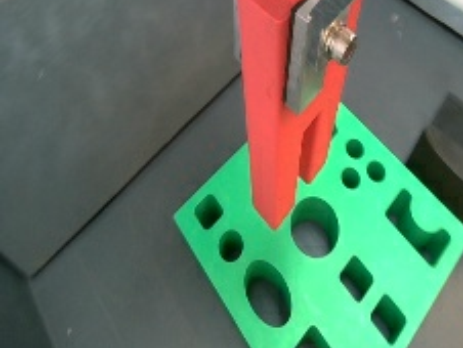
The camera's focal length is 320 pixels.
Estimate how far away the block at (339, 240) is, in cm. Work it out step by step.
Real size ≈ 23.0 cm
Opposite edges: (243, 337), (408, 172)
Apparent size = √((408 - 243)² + (337 - 172)²) = 233 px
Distance from the camera = focal length × real size / apparent size = 320 × 23.0 / 233 = 31.6 cm
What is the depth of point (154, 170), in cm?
43.9
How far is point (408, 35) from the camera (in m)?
0.535
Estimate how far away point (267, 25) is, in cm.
12.0
